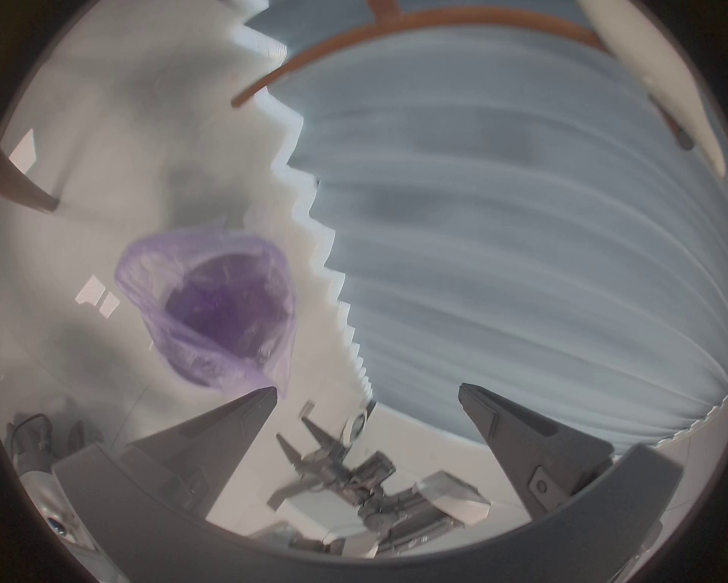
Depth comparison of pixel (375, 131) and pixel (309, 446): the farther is pixel (309, 446).
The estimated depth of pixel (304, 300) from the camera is 74.8 cm.
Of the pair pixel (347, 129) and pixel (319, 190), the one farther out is pixel (319, 190).
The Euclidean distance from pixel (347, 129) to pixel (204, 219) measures 37.5 cm.
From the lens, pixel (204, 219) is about 35.2 cm away.
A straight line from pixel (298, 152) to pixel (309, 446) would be 164.4 cm long.
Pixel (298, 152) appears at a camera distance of 40.9 cm.
